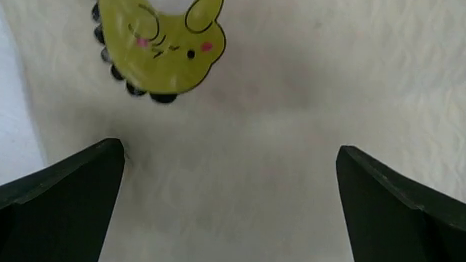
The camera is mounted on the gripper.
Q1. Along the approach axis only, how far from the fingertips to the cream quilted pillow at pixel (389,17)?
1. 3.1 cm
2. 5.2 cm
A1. 2

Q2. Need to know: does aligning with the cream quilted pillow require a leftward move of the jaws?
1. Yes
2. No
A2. 2

